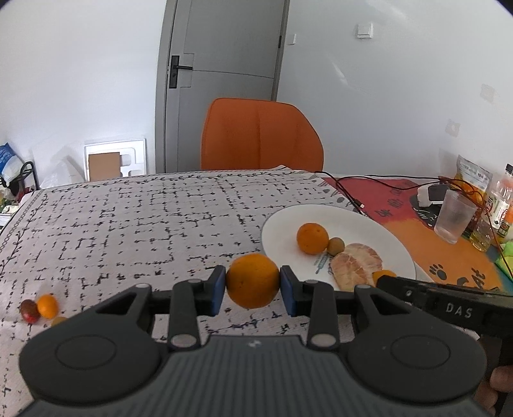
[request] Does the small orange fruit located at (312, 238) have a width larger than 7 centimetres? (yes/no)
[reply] No
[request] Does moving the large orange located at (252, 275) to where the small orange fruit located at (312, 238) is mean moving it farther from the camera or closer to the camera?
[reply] Farther
